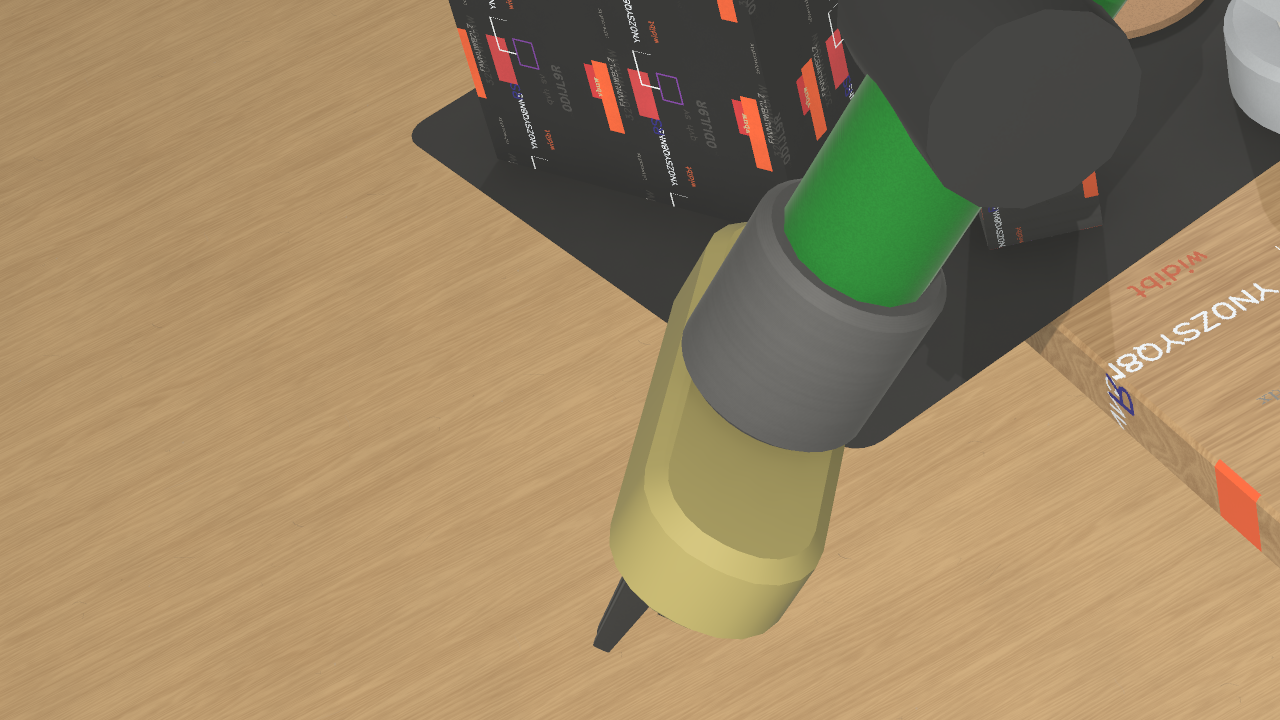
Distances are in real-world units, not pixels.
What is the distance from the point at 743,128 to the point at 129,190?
4.921 feet

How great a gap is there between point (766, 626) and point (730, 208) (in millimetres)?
508

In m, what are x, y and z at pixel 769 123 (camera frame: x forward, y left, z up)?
(1.230, -0.052, 0.095)

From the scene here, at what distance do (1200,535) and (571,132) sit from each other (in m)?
0.902

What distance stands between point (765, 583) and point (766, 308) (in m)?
0.069

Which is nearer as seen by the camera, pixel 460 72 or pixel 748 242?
pixel 748 242

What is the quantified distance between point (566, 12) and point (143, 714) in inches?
41.19

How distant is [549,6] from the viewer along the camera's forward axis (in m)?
1.263

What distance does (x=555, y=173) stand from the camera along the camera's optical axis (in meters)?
1.338

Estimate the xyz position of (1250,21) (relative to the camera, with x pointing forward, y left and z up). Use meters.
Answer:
(1.257, -0.250, 0.139)

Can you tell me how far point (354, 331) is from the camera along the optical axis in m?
2.447

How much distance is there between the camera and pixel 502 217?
8.259 feet

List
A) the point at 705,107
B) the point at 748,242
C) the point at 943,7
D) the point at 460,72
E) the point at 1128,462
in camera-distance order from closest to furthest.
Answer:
1. the point at 943,7
2. the point at 748,242
3. the point at 705,107
4. the point at 1128,462
5. the point at 460,72

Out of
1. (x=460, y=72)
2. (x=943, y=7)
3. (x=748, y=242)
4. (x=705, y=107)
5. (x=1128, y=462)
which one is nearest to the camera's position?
(x=943, y=7)

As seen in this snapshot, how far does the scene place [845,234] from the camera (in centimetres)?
76.1

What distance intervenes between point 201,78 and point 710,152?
1.571m

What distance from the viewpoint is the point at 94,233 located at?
2.623 m

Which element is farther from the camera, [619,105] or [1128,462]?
[1128,462]

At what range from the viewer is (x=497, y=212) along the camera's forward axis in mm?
2524

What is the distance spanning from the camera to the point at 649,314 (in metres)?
2.384

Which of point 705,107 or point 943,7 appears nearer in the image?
point 943,7

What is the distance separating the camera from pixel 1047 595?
2.073 meters

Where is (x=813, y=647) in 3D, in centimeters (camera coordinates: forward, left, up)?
(208.3, -11.8, -19.5)
